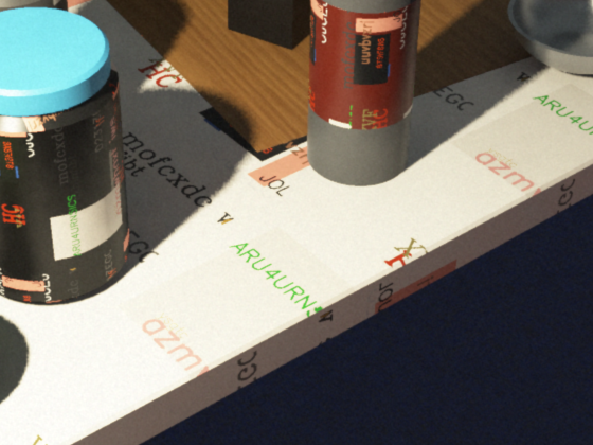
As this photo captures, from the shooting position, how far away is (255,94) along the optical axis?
907 mm

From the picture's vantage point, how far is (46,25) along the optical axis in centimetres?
71.7

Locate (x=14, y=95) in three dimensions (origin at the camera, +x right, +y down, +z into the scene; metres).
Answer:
(-0.130, -0.058, 0.673)

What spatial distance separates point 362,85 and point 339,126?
32 mm

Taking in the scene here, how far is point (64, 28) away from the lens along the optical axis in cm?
71.6

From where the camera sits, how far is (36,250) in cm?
72.7

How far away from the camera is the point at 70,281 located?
0.744 m

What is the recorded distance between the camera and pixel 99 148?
70.9 cm

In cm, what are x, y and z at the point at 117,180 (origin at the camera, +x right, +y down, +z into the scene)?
(-9.1, -2.1, 73.6)

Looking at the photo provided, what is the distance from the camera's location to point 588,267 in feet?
6.532

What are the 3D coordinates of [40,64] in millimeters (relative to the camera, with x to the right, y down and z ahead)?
(-121, -75, 690)

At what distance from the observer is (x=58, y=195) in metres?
0.708

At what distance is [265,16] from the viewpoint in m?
0.943
